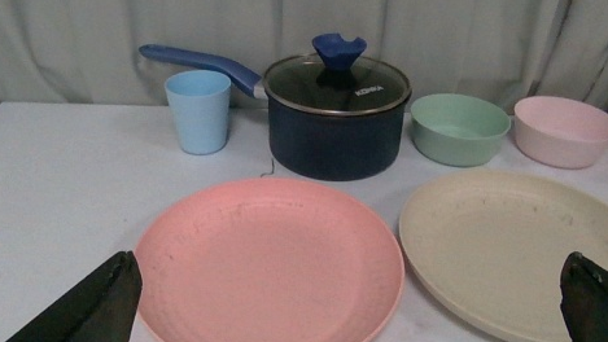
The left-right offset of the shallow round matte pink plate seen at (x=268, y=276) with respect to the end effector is 29 millimeters to the left.
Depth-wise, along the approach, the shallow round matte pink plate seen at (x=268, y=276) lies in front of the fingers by 257 millimeters.
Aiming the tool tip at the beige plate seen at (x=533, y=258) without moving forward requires 211 millimeters to the right and 253 millimeters down.
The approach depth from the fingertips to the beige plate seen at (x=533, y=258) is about 278 millimeters.
